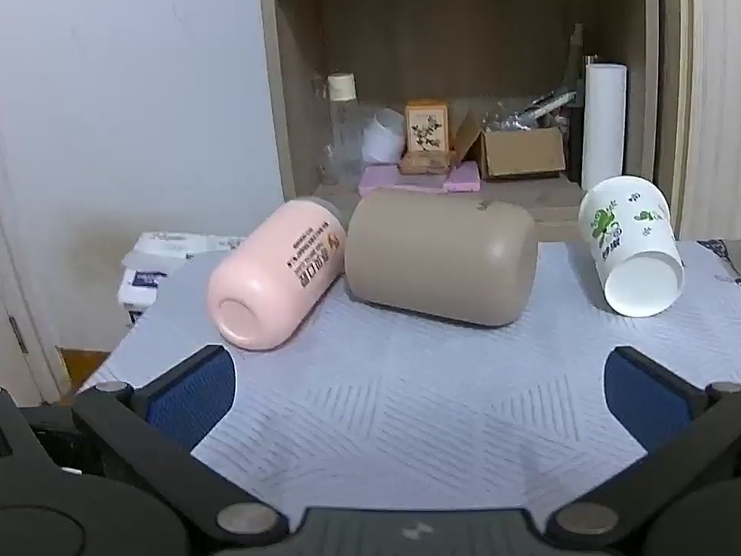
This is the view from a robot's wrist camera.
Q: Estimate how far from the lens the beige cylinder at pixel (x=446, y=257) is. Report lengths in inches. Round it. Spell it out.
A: Thirteen inches.
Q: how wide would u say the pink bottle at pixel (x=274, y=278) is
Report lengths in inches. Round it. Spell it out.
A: Two inches.
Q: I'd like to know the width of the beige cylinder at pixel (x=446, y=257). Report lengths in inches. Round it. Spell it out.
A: Three inches.
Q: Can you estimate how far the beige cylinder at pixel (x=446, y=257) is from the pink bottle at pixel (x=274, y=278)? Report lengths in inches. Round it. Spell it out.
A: Four inches.
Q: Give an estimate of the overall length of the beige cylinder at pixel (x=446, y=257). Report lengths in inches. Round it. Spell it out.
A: Five inches.
